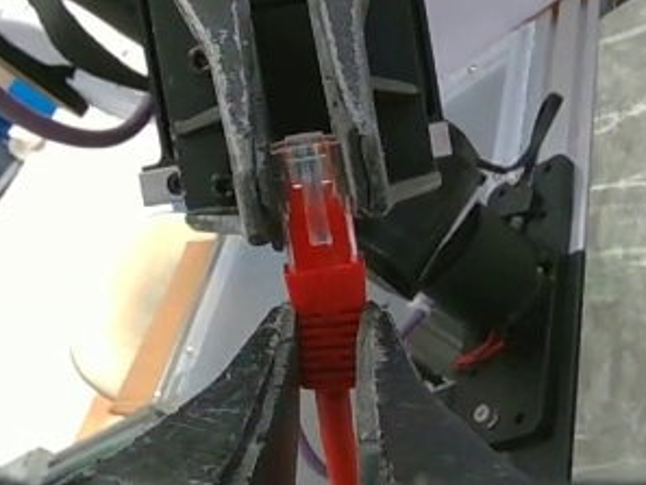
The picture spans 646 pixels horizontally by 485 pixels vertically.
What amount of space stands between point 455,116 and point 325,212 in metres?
0.601

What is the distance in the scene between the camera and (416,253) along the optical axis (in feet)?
1.425

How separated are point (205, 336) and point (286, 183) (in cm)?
77.8

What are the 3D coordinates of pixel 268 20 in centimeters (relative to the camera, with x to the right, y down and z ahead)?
(-1.3, -5.3, 20.4)

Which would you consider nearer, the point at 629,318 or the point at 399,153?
the point at 399,153

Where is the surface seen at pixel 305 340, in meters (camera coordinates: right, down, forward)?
(-0.002, 0.014, 0.128)

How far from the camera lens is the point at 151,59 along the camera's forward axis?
213mm

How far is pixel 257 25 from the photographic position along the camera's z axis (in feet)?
0.668

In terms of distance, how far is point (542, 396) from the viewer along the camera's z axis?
1.444ft

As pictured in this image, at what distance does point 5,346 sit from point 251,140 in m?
2.158

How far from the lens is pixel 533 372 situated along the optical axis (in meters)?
0.455

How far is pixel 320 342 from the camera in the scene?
129 millimetres

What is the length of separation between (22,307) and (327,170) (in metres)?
2.189

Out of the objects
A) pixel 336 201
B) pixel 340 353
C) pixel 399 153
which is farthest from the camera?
pixel 399 153

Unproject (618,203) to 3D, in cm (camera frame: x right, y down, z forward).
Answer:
(17.3, -2.3, 49.1)

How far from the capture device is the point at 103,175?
2.350m

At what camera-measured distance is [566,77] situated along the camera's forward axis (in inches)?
24.01

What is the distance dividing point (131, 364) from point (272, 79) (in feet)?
4.230

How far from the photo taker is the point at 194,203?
205 millimetres

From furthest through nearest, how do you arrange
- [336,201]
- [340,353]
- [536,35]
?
[536,35], [336,201], [340,353]

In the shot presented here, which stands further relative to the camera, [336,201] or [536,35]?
[536,35]

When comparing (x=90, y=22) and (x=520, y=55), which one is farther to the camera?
(x=520, y=55)

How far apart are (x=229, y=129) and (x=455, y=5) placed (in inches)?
24.20
